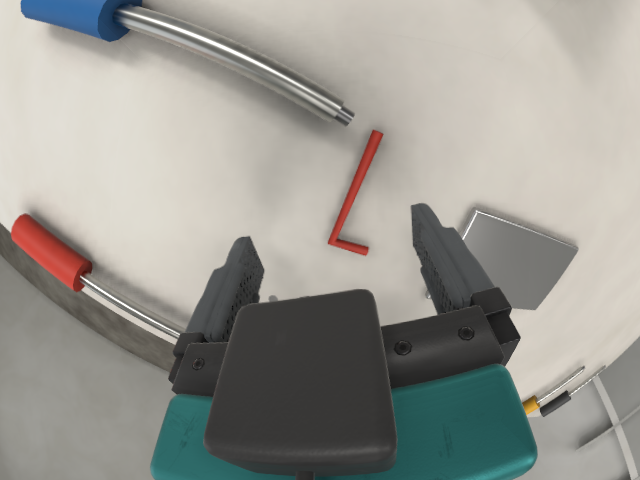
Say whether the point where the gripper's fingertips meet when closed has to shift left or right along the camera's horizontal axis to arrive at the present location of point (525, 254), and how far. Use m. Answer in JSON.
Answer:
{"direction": "right", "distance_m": 0.193}

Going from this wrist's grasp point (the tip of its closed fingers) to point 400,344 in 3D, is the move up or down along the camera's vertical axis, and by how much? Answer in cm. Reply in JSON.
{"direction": "down", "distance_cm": 2.7}

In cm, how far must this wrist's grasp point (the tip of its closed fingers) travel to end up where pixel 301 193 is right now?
5.2

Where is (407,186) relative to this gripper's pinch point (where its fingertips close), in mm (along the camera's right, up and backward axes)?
(56, 39, -28)

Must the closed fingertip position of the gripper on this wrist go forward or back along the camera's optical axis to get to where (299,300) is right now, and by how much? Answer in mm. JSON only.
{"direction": "back", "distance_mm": 102}

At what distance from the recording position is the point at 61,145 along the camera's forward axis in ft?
0.522

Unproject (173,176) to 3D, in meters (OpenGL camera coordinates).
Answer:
(-0.114, 0.049, -0.183)

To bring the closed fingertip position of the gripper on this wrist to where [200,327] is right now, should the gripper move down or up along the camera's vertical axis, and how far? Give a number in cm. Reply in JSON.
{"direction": "down", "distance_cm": 3.6}

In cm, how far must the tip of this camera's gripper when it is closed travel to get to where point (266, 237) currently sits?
7.4

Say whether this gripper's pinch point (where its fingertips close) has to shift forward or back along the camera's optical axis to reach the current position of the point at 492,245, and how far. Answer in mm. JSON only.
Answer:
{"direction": "forward", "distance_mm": 45}

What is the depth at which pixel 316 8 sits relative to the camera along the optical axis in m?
0.120

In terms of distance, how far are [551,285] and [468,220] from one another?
0.176m

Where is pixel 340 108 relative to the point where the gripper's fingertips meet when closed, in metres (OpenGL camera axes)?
(0.004, 0.071, 0.026)

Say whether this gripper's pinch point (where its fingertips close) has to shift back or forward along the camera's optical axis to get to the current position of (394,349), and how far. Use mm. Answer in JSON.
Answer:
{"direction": "back", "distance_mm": 95}

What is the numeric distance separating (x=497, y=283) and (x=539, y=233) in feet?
0.219

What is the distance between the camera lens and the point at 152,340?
1.683 m

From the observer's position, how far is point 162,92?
14.7cm

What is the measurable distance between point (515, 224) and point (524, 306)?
0.134 metres

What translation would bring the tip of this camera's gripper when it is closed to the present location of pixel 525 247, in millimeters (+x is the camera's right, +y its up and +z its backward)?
(189, -7, -45)

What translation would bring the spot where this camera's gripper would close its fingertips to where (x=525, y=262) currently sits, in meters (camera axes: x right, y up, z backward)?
(0.199, -0.023, -0.055)
